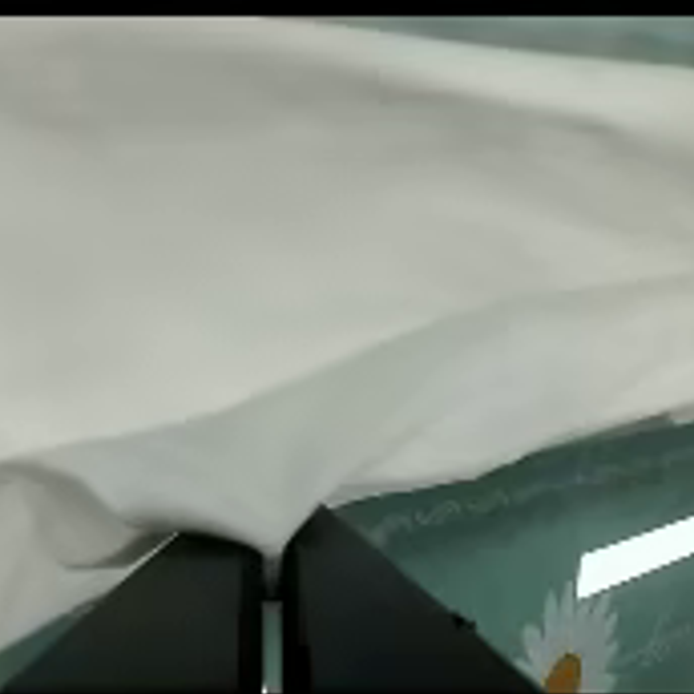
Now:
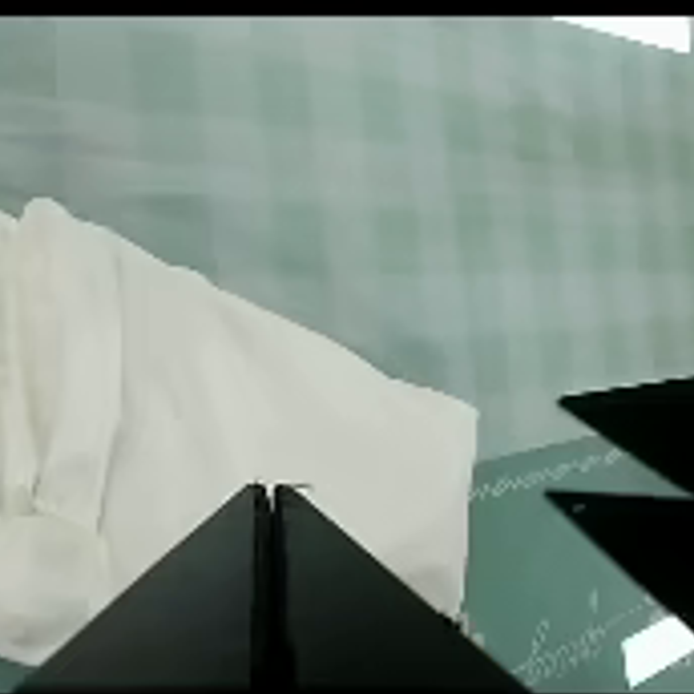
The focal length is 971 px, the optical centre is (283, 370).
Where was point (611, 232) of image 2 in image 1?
out of view
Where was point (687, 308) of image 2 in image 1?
out of view
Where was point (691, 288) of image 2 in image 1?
out of view
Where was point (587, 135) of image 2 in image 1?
out of view
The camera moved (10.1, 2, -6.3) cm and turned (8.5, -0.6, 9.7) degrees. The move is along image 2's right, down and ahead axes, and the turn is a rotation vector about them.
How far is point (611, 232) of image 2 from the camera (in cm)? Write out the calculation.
Same point in image 1: out of view, so can't triangulate
Estimated depth ≈ 72.2 cm
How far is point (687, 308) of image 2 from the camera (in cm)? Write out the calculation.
Same point in image 1: out of view, so can't triangulate
Estimated depth ≈ 80.0 cm
